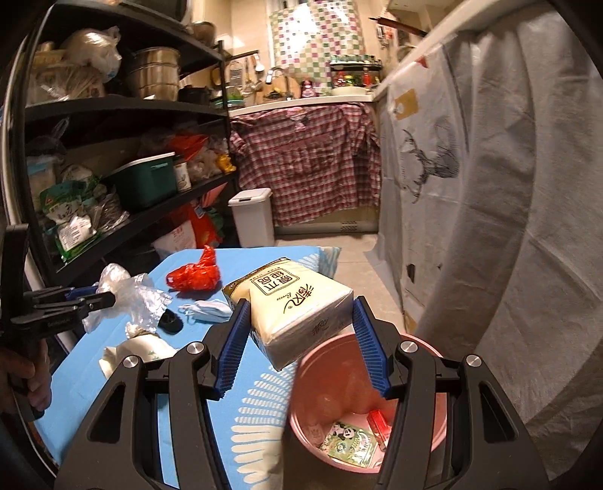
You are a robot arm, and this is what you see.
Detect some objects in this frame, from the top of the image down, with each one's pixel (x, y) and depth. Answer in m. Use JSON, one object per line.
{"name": "stainless steel pot", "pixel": [161, 91], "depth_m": 0.659}
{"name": "plaid shirt", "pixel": [316, 161], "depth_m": 1.197}
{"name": "green plastic container", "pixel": [140, 184], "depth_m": 0.592}
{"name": "white trash can", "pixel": [252, 211], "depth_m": 1.136}
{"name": "red plastic bag", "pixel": [205, 233], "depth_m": 1.045}
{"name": "red plastic bag", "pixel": [204, 274], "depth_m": 0.442}
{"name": "clear plastic bag", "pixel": [137, 297], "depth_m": 0.201}
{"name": "blue face mask", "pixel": [215, 311], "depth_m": 0.365}
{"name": "black plastic object", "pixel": [170, 322], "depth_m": 0.347}
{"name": "pink trash bin", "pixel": [332, 382], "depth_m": 0.386}

